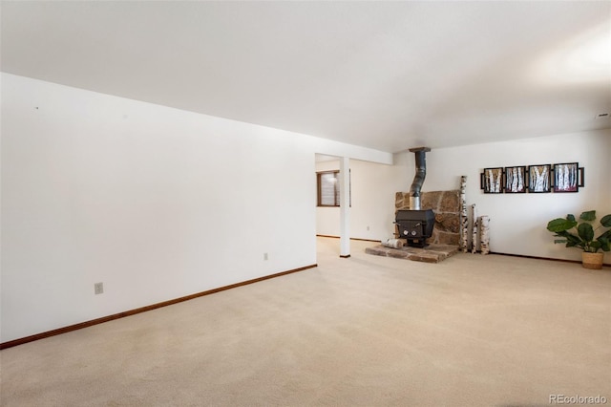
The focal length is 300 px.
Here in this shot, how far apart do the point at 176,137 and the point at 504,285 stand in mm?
4563

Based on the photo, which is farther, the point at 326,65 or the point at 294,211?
the point at 294,211

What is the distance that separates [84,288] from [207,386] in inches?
71.3

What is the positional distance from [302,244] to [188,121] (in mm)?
2564

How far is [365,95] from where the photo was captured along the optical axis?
3113 mm

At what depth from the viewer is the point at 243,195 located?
4.14m

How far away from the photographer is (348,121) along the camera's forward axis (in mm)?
4176

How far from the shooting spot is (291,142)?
15.8 feet

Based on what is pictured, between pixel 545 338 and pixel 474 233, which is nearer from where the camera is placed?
pixel 545 338

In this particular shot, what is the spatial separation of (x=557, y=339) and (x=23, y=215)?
4616mm

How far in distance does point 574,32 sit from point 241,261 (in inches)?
156

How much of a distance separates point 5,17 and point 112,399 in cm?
237

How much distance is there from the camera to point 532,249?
5574 millimetres

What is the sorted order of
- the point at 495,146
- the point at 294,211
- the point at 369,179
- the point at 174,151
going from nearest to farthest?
the point at 174,151 < the point at 294,211 < the point at 495,146 < the point at 369,179

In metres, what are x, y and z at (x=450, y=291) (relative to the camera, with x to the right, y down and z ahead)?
(1.79, 1.09, 3.67)

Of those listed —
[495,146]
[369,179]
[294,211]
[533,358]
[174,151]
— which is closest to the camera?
[533,358]

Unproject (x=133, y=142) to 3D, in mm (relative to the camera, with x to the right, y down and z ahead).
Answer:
(-1840, -647, 3168)

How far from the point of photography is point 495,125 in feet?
14.9

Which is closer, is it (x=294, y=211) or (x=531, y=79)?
(x=531, y=79)

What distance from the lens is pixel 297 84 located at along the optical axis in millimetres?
2801

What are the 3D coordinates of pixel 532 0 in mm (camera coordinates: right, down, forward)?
(1268, -1135, 1659)

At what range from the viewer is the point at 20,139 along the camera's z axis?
2559 millimetres

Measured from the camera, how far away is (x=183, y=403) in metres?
1.76
